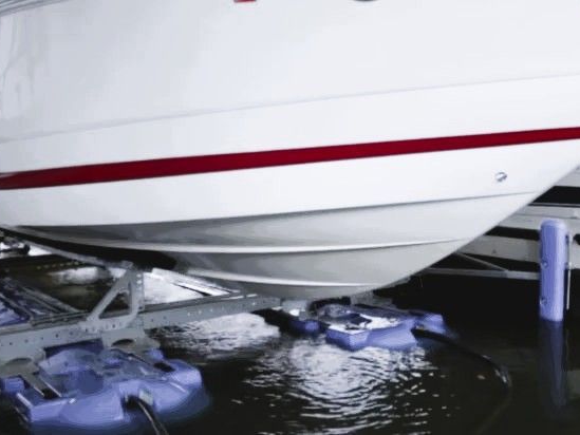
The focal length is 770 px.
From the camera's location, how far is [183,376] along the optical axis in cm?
340

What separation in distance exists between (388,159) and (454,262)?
3.31 metres

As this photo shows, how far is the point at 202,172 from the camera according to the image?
245 cm

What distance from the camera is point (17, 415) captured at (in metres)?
3.29

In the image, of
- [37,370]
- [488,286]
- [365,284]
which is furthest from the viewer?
[488,286]

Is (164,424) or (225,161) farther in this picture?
(164,424)

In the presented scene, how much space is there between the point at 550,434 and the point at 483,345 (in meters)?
1.36

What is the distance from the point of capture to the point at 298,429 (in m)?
3.10

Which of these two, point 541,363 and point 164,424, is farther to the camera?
point 541,363

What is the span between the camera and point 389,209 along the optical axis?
2.47 meters

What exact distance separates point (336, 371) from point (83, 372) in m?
1.20

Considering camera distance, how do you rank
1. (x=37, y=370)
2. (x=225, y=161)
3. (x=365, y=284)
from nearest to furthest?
(x=225, y=161) < (x=365, y=284) < (x=37, y=370)

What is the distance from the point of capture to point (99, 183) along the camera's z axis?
2.64 meters

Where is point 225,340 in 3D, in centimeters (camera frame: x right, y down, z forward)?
(-37, 72, 451)

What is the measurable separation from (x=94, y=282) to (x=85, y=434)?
359 cm

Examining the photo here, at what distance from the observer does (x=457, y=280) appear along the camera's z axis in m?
5.69

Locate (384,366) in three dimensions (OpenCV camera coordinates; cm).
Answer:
(48, 75, 385)

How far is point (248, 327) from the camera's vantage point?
15.6ft

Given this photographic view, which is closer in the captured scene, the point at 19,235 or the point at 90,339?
the point at 90,339

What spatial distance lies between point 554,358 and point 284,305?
145 cm

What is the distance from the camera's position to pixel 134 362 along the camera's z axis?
352 cm

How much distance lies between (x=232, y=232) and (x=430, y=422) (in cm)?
121

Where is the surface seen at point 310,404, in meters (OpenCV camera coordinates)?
(0.09, 0.83, 3.38)
